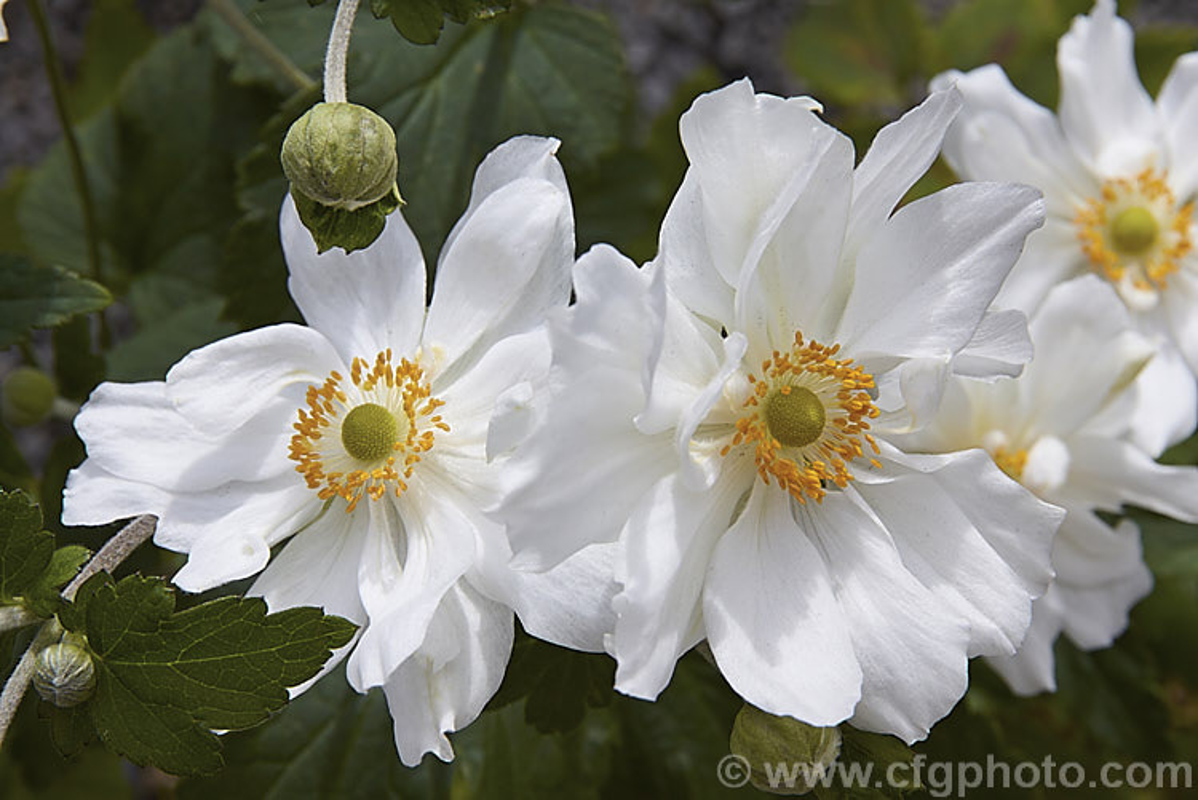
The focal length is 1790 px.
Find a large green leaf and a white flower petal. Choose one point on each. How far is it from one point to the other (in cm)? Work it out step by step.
Large green leaf: at (192, 668), depth ≈ 23.5 cm
White flower petal: at (591, 419), depth ≈ 22.2 cm
Difference across the image ≈ 6.2 cm
Depth difference = 23.5 − 22.2 = 1.3 cm
Straight-line distance = √(difference across the image² + depth difference²) = √(6.2² + 1.3²) = 6.3 cm
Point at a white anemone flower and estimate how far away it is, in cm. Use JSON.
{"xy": [793, 422], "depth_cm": 24.1}
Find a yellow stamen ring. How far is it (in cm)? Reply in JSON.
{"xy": [807, 419], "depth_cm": 24.0}
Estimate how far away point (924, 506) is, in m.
0.241
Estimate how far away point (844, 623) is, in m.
0.232
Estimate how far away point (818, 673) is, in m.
0.226
